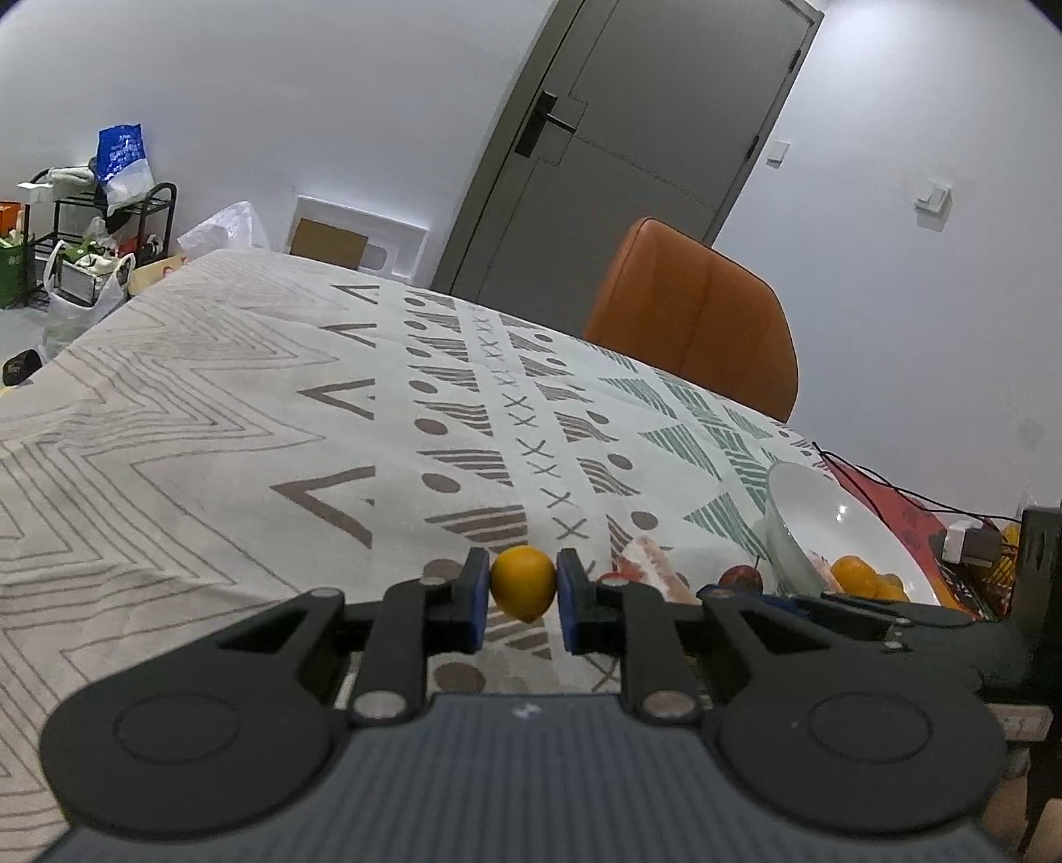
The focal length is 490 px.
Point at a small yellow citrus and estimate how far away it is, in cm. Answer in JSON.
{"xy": [522, 573], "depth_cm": 13.0}
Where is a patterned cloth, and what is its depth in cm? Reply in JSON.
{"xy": [274, 427], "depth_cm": 20.9}
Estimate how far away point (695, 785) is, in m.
0.043
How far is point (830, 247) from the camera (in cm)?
111.8
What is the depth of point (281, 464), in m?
0.191
